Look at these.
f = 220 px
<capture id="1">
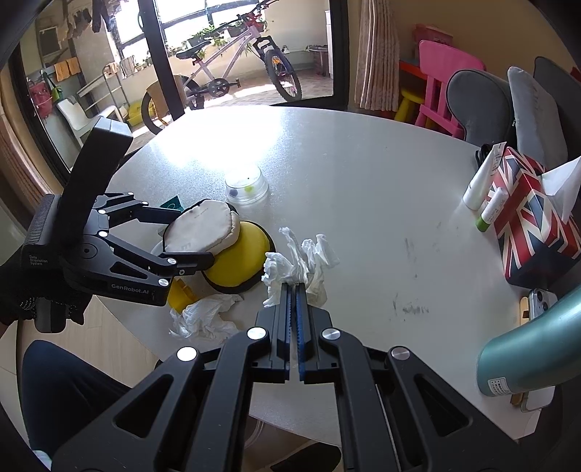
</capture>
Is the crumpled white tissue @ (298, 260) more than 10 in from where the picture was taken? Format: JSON {"value": false}
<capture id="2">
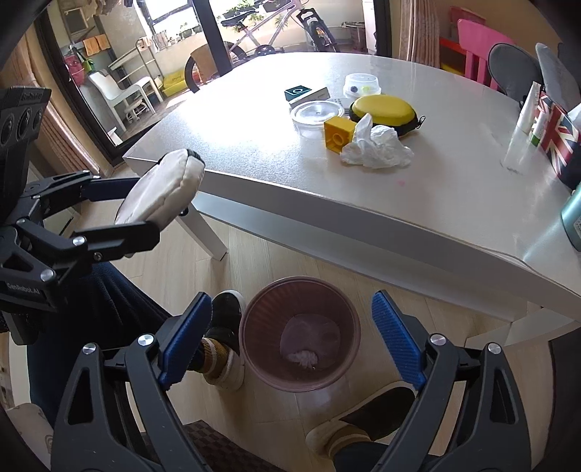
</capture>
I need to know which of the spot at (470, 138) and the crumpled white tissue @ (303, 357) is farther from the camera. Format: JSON {"value": "crumpled white tissue @ (303, 357)"}
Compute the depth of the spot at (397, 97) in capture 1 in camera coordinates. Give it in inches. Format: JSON {"value_in": 41.1}
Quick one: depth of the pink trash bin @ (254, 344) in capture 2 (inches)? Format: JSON {"value_in": 15.9}
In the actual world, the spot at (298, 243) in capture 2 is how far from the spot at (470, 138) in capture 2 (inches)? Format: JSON {"value_in": 13.9}
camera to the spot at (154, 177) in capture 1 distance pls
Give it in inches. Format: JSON {"value_in": 14.5}
